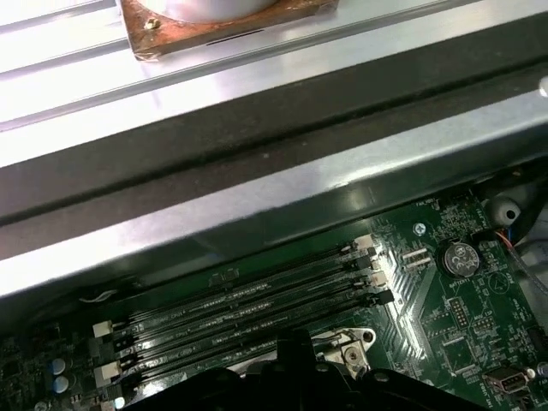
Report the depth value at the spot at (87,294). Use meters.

0.163 m

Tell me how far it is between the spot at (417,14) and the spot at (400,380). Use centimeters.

26.7 cm

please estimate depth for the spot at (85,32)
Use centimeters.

25.1 cm

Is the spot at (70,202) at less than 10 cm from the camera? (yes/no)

yes

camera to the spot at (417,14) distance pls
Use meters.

0.258 m

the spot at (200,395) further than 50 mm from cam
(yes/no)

yes

